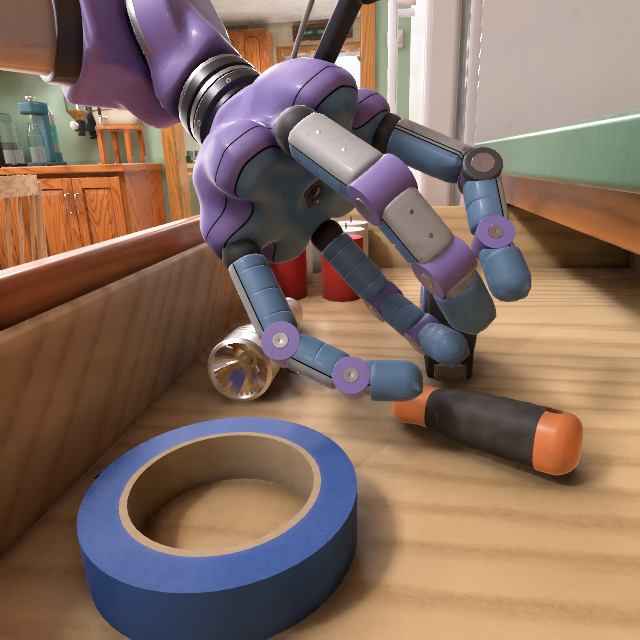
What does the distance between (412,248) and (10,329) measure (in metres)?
0.175

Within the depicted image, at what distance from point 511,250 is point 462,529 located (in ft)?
0.459

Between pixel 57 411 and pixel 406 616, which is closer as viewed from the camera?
pixel 406 616

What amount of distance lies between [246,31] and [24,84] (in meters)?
2.988

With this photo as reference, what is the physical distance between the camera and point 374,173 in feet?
0.658

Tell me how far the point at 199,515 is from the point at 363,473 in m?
0.082

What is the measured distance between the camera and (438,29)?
0.727 m

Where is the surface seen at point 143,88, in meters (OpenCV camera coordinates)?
(-0.113, -0.149, 0.319)

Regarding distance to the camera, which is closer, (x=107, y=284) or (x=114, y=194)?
(x=107, y=284)

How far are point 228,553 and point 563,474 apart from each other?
6.74 inches

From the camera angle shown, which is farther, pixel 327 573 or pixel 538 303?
pixel 538 303

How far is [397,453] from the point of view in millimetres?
270

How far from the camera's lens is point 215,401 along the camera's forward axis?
1.100ft

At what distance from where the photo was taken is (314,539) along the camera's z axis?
0.176m

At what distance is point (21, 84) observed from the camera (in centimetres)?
296.0

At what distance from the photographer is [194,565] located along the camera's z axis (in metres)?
0.166

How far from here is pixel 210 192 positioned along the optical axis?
0.888 feet

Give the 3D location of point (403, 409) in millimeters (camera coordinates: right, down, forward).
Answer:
(49, 52, 290)

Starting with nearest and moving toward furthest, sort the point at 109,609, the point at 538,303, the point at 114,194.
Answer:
the point at 109,609 → the point at 538,303 → the point at 114,194

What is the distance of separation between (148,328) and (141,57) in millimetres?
171

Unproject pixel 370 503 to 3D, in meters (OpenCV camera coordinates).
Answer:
(0.023, 0.085, 0.231)

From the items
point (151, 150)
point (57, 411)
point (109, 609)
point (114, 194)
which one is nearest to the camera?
point (109, 609)

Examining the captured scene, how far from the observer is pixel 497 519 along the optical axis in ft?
0.717
